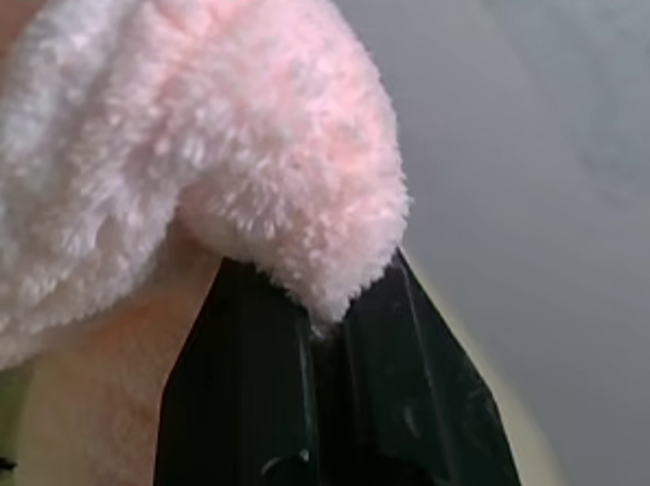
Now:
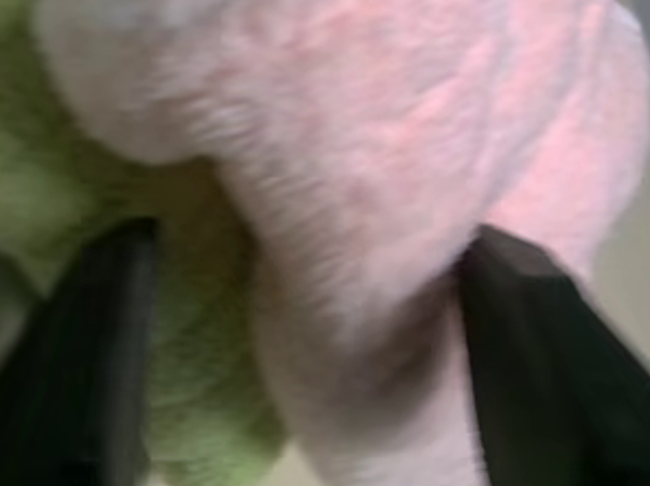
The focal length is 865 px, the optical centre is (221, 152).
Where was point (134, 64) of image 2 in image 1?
moved
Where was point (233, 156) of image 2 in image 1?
moved
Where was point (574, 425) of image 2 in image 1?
on the gripper
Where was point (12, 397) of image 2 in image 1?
on the gripper
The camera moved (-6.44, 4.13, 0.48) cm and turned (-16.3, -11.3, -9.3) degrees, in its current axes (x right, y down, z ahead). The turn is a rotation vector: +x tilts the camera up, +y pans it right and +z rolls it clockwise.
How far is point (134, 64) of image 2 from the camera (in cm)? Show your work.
Same point in image 1: it moved, so can't triangulate
Depth by eye ≈ 9.7 cm
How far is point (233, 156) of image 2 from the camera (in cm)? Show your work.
Same point in image 1: it moved, so can't triangulate
Depth by eye ≈ 10.5 cm
